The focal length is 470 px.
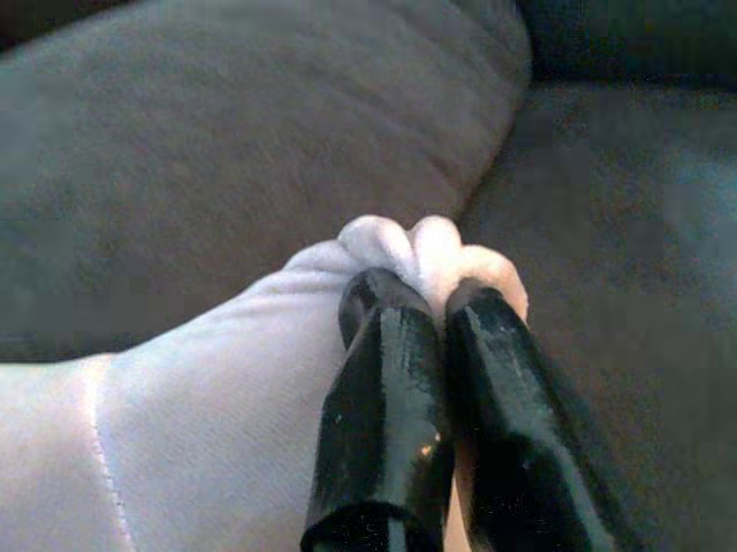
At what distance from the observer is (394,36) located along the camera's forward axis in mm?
339

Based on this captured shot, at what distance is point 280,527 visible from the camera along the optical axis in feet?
0.29

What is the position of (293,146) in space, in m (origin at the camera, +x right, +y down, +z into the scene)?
(-0.041, -0.063, 0.241)

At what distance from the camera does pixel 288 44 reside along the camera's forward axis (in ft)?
0.92

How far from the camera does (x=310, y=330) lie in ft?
0.36

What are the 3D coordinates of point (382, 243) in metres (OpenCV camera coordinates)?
(0.002, -0.006, 0.101)

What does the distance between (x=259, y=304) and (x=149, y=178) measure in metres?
0.12

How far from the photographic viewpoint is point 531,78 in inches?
19.12

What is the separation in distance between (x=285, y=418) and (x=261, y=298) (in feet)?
0.11

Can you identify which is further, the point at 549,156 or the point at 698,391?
the point at 549,156

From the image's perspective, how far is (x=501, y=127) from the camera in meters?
0.42

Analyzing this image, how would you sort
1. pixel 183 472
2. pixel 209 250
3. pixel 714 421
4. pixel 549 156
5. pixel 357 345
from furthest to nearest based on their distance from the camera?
pixel 549 156 > pixel 714 421 > pixel 209 250 > pixel 183 472 > pixel 357 345

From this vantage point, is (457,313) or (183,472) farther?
(183,472)

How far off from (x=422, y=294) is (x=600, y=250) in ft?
0.89

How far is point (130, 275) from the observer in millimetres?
183

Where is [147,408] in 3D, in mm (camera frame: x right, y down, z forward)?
(-50, 32, 104)

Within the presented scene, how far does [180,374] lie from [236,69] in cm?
20.0

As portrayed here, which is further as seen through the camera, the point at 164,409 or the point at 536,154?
the point at 536,154

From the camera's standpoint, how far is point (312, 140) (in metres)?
0.25

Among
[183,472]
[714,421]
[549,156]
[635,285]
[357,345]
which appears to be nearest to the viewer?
[357,345]

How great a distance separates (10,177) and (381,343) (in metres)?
0.20

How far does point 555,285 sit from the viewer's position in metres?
0.30

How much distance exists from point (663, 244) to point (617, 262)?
38mm
